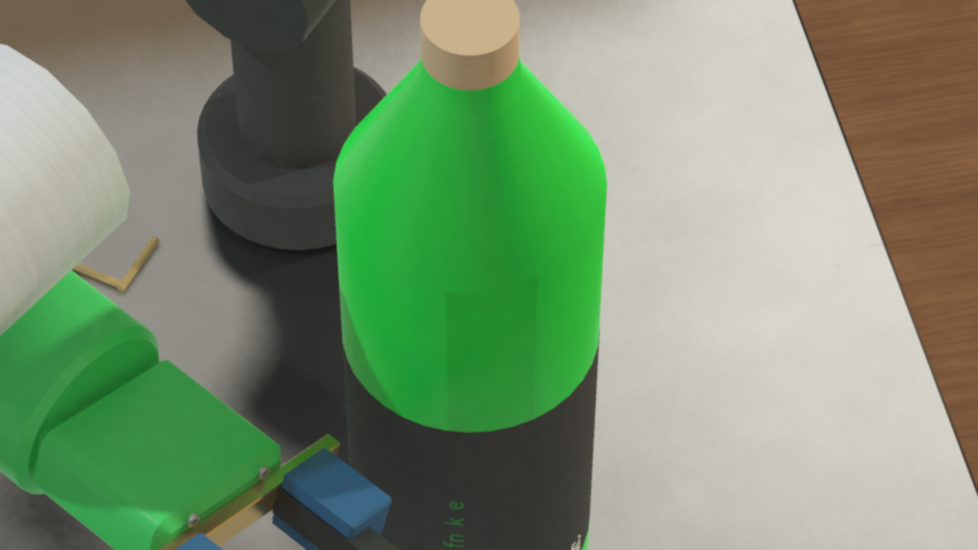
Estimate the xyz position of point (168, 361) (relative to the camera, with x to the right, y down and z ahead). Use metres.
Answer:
(-0.107, 0.029, 1.039)

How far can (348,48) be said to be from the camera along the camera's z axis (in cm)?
122.9

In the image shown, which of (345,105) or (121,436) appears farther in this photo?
(345,105)

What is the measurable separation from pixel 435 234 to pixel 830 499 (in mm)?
297

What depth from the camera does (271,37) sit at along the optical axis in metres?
1.178

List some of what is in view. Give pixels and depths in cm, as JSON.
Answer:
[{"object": "bottle", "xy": [472, 294], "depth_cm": 97.6}]

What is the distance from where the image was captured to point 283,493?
1.016 m

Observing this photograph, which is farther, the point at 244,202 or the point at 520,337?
the point at 244,202

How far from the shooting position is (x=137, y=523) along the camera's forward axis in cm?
98.7

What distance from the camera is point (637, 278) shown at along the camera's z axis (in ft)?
4.168

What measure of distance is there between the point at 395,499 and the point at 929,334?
139.2cm

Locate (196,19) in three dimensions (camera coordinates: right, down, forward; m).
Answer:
(-0.127, -0.111, 1.356)

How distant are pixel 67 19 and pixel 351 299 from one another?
386mm

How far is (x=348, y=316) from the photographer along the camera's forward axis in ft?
3.380

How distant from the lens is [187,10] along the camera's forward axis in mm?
1359

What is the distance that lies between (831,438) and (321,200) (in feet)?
0.737

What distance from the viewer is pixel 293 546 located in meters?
1.192
